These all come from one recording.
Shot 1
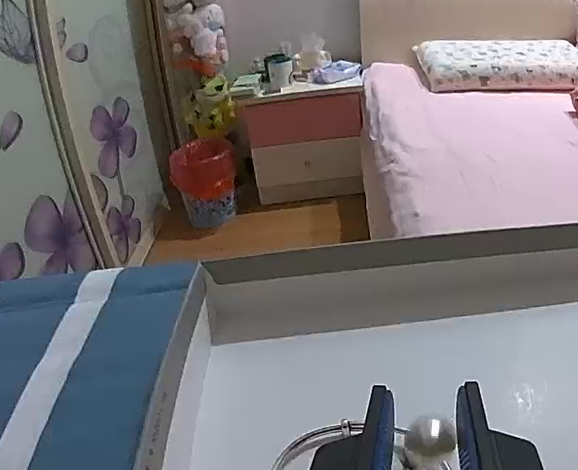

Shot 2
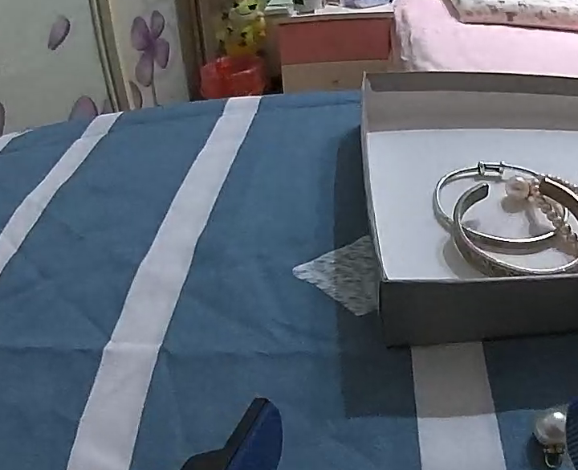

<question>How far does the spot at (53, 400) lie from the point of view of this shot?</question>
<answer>18.1 cm</answer>
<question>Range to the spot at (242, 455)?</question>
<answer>9.1 cm</answer>
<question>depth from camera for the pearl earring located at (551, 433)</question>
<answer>13.2 cm</answer>
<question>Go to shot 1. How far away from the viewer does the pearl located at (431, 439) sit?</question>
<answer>10.9 cm</answer>
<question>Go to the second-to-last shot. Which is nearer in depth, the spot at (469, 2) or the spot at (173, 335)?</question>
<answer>the spot at (173, 335)</answer>
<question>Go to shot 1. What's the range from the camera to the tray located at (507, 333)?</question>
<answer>21.0 cm</answer>
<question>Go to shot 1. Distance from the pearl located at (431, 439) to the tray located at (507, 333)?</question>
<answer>12.2 cm</answer>
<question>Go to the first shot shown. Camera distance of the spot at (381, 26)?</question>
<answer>185.4 cm</answer>
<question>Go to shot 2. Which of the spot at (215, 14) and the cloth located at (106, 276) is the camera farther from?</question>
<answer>the spot at (215, 14)</answer>
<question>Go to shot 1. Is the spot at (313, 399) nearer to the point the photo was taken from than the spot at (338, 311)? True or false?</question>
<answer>true</answer>
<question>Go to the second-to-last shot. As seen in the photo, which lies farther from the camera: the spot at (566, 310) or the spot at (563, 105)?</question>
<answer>the spot at (563, 105)</answer>
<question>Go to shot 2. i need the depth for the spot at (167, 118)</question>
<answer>38.7 cm</answer>
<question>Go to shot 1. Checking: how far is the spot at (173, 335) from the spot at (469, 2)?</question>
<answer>198.4 cm</answer>
